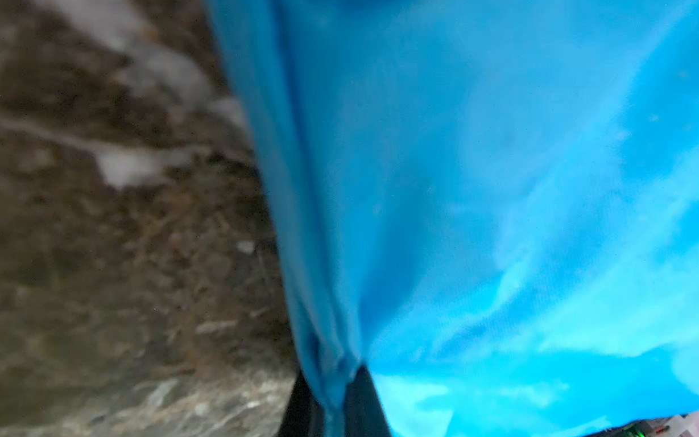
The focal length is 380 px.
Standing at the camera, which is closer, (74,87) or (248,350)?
(74,87)

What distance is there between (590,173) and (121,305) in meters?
0.092

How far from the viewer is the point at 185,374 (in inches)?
3.15

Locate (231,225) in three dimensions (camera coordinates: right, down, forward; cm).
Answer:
(-1.9, 0.1, 6.2)

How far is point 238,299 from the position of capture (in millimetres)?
73

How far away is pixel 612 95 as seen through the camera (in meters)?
0.067

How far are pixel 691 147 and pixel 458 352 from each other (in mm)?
74

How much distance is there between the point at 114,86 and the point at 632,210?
0.106 metres

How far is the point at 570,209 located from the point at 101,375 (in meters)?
0.100

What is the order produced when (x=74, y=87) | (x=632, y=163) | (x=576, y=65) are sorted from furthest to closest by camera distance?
(x=632, y=163)
(x=576, y=65)
(x=74, y=87)

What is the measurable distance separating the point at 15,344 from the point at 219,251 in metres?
0.033

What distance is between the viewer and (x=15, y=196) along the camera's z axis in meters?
0.046

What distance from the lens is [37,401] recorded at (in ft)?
0.226

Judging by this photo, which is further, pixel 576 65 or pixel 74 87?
pixel 576 65

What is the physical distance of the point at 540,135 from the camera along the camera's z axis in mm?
69

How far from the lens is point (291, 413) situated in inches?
3.20

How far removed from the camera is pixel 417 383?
0.121 m

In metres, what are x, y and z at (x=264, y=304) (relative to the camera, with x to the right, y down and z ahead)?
(-0.017, 0.015, 0.077)

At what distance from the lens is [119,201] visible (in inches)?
2.03

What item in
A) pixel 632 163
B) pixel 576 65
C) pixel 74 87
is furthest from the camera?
pixel 632 163

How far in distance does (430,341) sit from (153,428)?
69mm

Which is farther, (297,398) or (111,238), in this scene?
(297,398)

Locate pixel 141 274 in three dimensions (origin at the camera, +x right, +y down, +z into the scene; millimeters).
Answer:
(-33, 8, 60)
